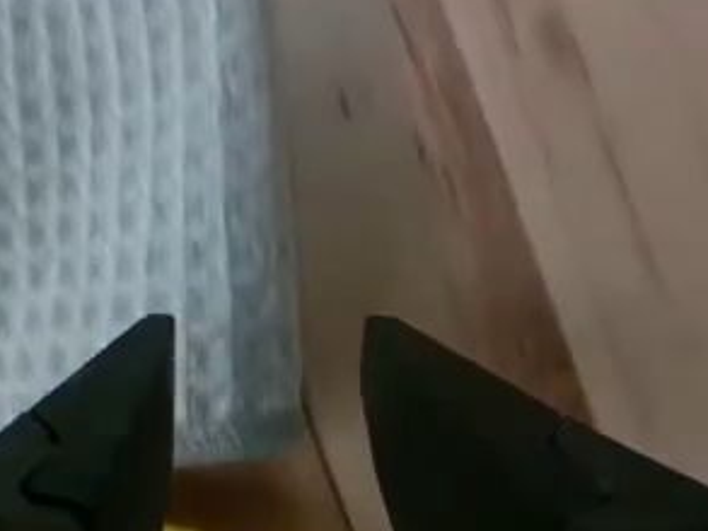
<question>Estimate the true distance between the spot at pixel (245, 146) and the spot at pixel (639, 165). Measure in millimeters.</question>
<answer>60 millimeters.</answer>
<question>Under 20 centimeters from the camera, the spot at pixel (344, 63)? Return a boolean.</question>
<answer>True</answer>
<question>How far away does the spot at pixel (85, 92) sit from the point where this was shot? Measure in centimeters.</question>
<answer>12 centimeters.</answer>
